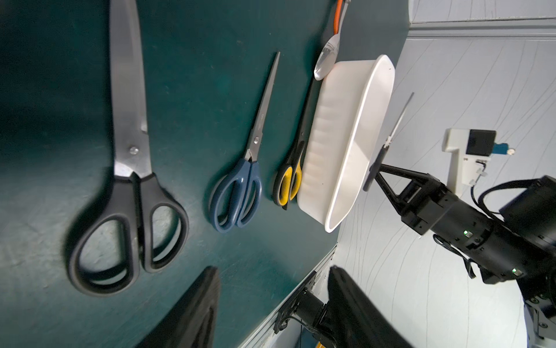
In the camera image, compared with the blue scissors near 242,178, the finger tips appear lower.
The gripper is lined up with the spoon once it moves 64 millimeters to the right and 98 millimeters up.
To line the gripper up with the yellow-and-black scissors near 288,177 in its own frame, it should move 17 millimeters to the right and 37 millimeters down.
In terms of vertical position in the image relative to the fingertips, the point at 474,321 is further down.
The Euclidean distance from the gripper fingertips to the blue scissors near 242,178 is 103 millimeters.
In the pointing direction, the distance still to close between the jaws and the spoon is 204 millimeters.
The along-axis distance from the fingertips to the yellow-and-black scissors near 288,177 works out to 162 millimeters.
